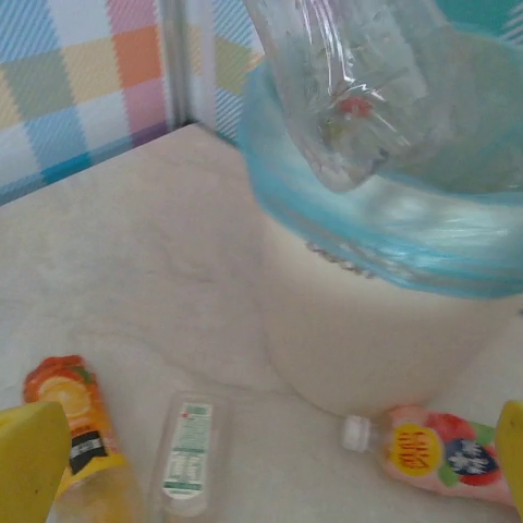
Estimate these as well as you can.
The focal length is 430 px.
Which way should the gripper move sideways to bump into the pink bottle near [439, 452], left or right, from the camera's view?
right
Someone behind the camera is looking at the white cap near [357, 427]. Which way should they turn their head to see the orange bottle near [98, 489], left or right?
left
Which direction, left or right, would a camera pan that heads away from the pink bottle near [439, 452]?
left
Does the orange bottle near [98, 489] lie within pixel columns width / 2 to width?
no
